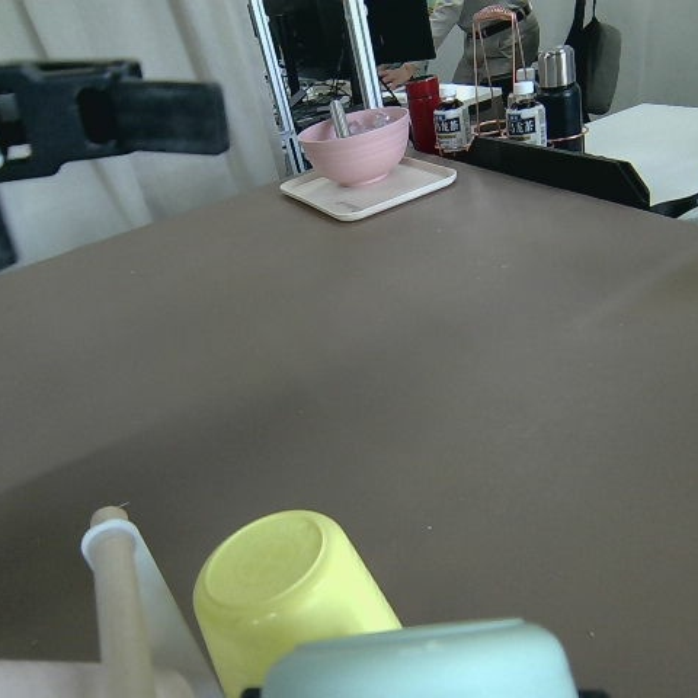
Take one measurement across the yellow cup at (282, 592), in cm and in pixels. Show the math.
Actual span ≈ 6.0 cm
Opposite edges: (199, 628), (361, 559)
Span in pixels = √((361 - 199)² + (628 - 559)²) = 176 px
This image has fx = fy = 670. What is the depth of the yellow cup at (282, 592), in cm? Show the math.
Depth = focal length · actual span / span in pixels = 670 · 6.0 / 176 = 22.8 cm
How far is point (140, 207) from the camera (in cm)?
182.7
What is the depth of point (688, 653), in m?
0.34
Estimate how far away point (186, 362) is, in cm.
73.8
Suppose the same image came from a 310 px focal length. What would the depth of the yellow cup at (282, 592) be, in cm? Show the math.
Depth = focal length · actual span / span in pixels = 310 · 6.0 / 176 = 10.6 cm
